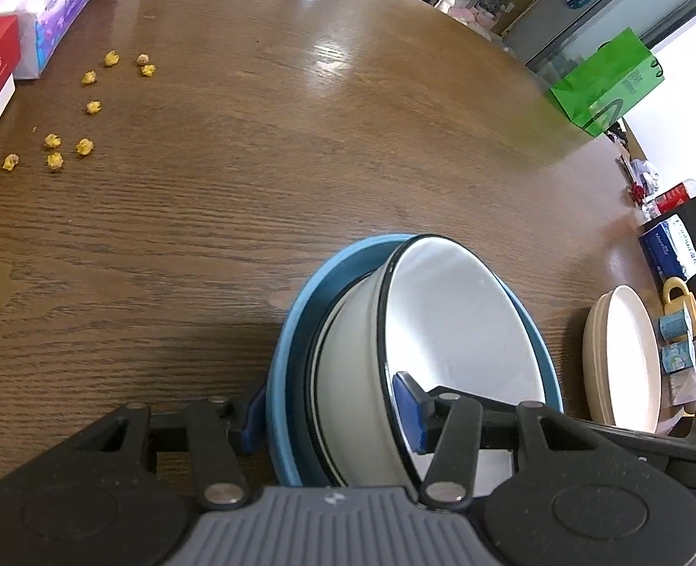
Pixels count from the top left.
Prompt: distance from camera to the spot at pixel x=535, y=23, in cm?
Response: About 285.5 centimetres

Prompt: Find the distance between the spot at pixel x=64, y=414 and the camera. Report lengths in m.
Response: About 0.132 metres

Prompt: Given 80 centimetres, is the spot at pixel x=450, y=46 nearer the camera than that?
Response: Yep

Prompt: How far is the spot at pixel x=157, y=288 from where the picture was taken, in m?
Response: About 0.177 metres

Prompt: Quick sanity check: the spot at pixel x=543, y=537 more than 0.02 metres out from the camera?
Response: Yep

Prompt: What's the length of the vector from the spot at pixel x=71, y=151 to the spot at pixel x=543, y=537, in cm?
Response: About 26.4 centimetres

